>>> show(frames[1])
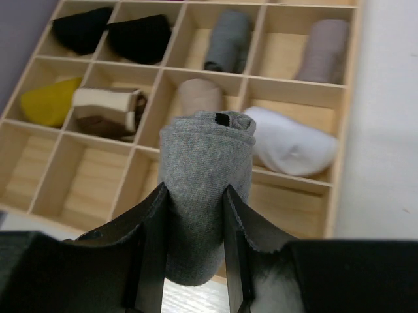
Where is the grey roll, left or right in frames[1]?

right

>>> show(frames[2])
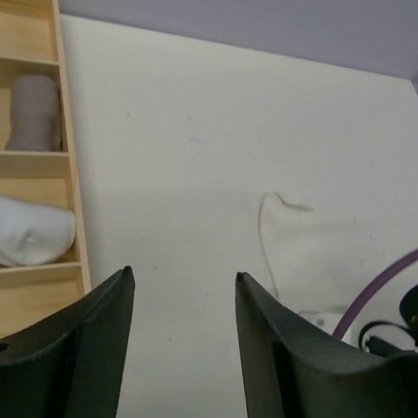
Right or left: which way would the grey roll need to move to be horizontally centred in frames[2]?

right

